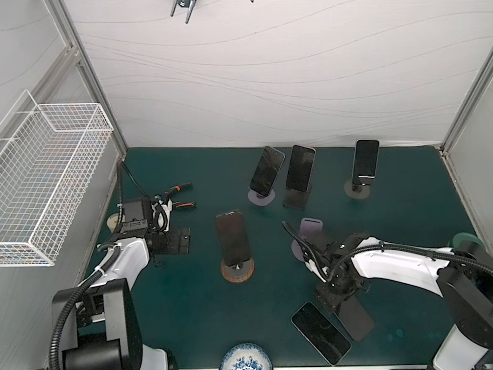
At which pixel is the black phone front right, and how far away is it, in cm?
(331, 343), 104.9 cm
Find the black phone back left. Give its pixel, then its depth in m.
(265, 175), 1.297 m
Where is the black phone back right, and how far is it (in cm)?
(367, 155), 105.3 cm
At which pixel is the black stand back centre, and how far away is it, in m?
(295, 199), 1.111 m
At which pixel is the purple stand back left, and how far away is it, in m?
(257, 199), 1.106 m
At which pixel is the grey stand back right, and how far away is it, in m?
(355, 191), 1.129 m
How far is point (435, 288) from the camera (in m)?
0.51
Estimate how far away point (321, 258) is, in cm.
73.0
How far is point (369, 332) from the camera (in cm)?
82.5
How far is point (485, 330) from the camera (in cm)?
46.8
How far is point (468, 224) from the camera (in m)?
1.05
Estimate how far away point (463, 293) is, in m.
0.47
